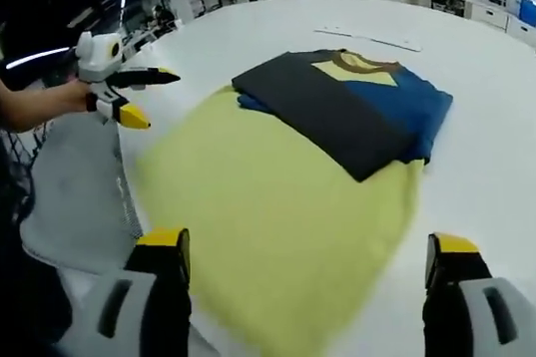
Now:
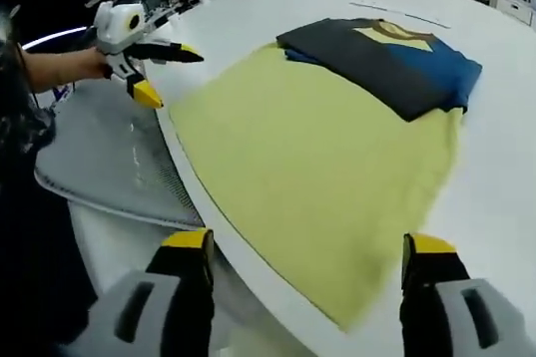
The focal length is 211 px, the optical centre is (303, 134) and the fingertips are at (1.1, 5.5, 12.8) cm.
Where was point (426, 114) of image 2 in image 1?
[382, 169]
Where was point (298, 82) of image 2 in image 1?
[250, 135]
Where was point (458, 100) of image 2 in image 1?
[420, 148]
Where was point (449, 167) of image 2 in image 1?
[404, 231]
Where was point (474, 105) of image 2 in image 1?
[441, 148]
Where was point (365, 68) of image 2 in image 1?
[318, 116]
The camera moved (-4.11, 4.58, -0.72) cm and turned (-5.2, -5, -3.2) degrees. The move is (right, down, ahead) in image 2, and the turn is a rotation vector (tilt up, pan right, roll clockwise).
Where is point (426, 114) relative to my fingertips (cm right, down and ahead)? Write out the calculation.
Match in image 1: (382, 169)
Lens distortion: too large to triangulate
Depth by eye: about 20.9 cm
Right of the camera: about 13.9 cm
Down from the camera: about -2.4 cm
From the fingertips = (right, down, depth) - fingertips = (13.9, -2.4, 20.9) - (1.1, 5.5, 12.8) = (12.8, -7.9, 8.1) cm
Between the fingers? no
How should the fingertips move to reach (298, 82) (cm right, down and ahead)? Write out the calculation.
Match in image 1: (250, 135)
Lens distortion: too large to triangulate
Depth by eye: about 28.4 cm
Right of the camera: about -0.7 cm
Down from the camera: about -7.3 cm
From the fingertips = (right, down, depth) - fingertips = (-0.7, -7.3, 28.4) - (1.1, 5.5, 12.8) = (-1.8, -12.8, 15.6) cm
Between the fingers? no
